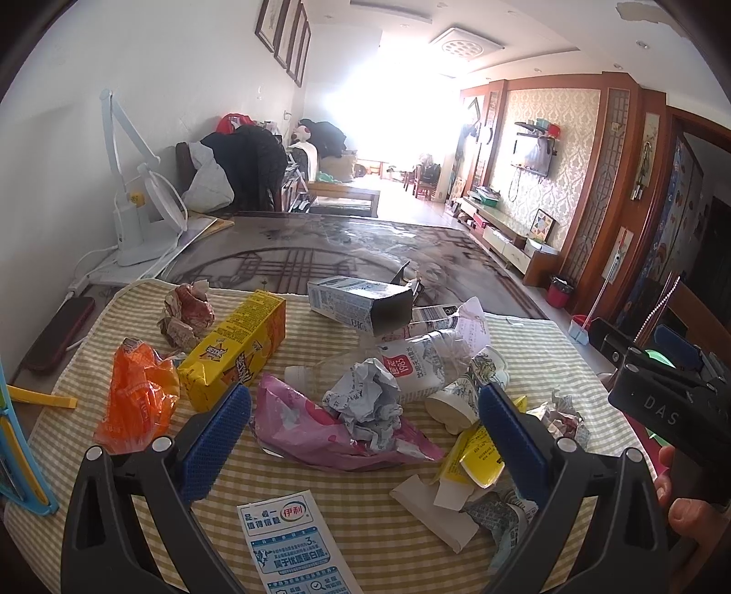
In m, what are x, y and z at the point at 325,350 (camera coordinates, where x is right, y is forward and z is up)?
(-0.046, 0.318, -0.048)

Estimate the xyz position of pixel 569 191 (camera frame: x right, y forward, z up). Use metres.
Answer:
(2.062, 2.118, 1.180)

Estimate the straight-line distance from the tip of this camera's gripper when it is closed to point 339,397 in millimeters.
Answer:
69

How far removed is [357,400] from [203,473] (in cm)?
12.9

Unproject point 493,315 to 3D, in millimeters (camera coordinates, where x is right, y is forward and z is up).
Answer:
(210, 431, -11)

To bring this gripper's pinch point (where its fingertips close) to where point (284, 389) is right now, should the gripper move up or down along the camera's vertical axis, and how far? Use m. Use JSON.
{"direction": "down", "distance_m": 0.030}

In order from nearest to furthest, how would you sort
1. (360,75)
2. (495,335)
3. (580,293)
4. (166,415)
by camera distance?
(166,415)
(495,335)
(580,293)
(360,75)

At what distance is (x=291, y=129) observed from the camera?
2483 mm

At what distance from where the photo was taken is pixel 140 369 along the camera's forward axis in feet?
0.568

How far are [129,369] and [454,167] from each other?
5.242 metres

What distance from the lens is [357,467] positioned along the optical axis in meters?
0.188

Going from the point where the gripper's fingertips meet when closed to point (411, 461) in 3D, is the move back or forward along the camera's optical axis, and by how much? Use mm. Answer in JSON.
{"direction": "forward", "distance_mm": 57}

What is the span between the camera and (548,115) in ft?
7.087

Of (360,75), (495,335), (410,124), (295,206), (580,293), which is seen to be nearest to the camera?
(495,335)

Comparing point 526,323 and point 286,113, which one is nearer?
point 526,323

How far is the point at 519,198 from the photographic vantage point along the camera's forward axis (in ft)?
9.624

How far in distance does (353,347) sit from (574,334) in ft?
7.311

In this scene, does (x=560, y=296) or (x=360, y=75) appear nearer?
(x=560, y=296)

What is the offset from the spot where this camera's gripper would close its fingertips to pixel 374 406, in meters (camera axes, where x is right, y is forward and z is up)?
(0.006, 0.052, -0.031)

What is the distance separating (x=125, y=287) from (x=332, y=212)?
176.4cm

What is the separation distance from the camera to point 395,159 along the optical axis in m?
4.509

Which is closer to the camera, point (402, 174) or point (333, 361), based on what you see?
point (333, 361)

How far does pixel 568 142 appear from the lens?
1.981 meters

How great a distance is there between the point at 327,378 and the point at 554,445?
207 mm

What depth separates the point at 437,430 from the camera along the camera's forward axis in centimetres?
24.3

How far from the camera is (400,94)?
3770 mm

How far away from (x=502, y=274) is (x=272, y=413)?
1.872ft
